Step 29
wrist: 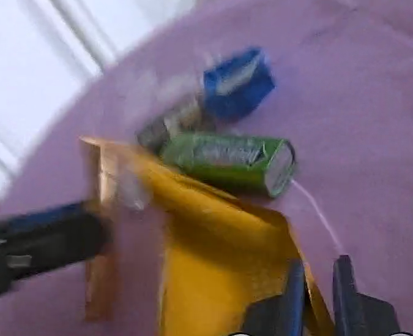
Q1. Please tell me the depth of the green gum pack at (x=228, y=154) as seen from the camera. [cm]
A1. 19.7 cm

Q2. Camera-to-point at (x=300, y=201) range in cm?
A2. 17.8 cm

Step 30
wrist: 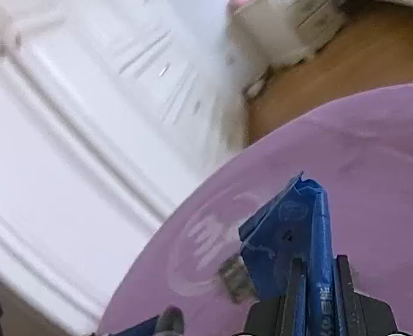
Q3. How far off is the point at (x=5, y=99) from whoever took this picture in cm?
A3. 73.4 cm

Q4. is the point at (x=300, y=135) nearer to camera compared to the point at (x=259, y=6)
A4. yes

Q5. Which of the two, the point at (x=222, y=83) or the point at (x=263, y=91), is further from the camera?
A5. the point at (x=263, y=91)

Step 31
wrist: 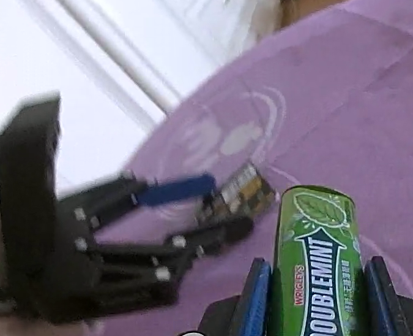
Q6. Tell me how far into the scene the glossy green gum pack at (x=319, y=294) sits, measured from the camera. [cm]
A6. 10.2 cm

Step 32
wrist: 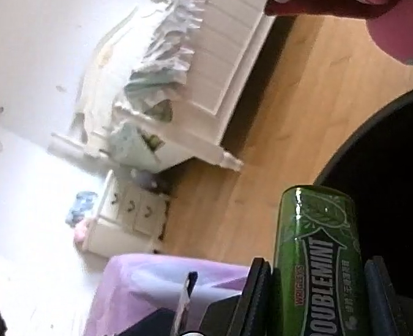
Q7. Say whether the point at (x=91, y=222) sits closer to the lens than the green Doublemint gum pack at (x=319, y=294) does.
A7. no

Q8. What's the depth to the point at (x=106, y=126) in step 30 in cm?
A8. 97.1 cm

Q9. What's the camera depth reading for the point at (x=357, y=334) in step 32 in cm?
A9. 9.2 cm

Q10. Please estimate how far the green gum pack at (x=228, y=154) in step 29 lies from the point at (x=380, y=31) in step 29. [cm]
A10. 14.2 cm

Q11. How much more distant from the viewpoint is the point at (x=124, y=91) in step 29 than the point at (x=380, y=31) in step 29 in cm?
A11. 15.6 cm

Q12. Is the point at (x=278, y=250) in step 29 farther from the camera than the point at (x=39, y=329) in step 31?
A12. no

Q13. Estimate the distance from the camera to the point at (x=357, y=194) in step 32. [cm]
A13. 31.7 cm

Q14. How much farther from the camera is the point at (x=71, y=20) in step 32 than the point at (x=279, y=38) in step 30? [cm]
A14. 114.7 cm

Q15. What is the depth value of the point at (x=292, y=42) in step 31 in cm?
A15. 35.3 cm

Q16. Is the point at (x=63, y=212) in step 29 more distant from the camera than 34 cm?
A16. no

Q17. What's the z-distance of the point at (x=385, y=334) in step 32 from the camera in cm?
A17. 8.0 cm

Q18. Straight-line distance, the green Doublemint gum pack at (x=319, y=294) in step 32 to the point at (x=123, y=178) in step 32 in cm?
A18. 318.1 cm

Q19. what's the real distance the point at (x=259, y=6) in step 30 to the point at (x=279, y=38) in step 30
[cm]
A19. 27.3 cm

